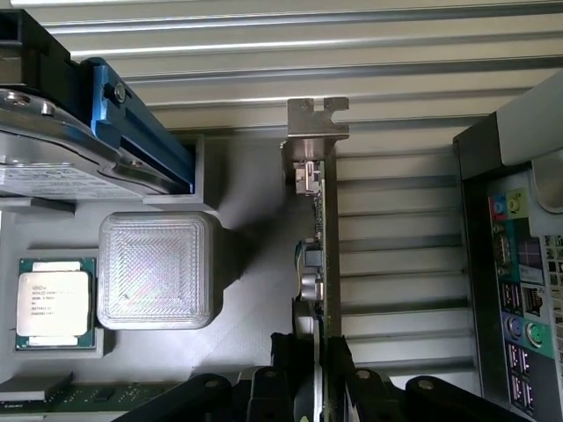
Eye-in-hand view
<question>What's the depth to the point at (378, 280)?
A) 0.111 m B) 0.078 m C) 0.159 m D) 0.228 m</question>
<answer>D) 0.228 m</answer>
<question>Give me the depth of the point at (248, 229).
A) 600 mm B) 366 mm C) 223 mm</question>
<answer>C) 223 mm</answer>
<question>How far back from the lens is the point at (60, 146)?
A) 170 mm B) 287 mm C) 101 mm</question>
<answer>C) 101 mm</answer>
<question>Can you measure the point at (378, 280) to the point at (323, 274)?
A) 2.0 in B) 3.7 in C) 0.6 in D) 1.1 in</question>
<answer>B) 3.7 in</answer>
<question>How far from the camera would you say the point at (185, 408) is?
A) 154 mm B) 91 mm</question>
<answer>B) 91 mm</answer>
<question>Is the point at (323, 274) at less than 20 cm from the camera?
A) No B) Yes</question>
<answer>B) Yes</answer>
